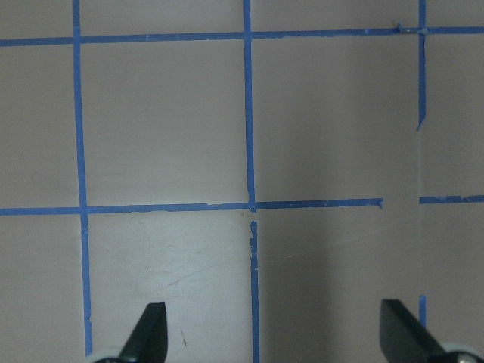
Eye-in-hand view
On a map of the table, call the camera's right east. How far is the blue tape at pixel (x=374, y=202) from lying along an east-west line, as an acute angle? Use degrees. 0 degrees.
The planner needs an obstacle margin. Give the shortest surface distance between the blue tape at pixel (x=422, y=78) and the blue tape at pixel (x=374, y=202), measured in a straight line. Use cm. 11.0 cm.
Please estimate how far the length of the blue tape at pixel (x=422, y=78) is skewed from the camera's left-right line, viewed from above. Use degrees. 90 degrees.
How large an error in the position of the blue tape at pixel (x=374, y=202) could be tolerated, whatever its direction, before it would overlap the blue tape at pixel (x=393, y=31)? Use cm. 22.7 cm.
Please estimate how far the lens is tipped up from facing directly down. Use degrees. 2 degrees.
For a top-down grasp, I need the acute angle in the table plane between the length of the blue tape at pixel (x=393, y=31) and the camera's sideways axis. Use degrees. 1 degree.
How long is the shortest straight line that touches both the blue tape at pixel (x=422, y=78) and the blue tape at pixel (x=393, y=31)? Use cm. 1.3 cm.
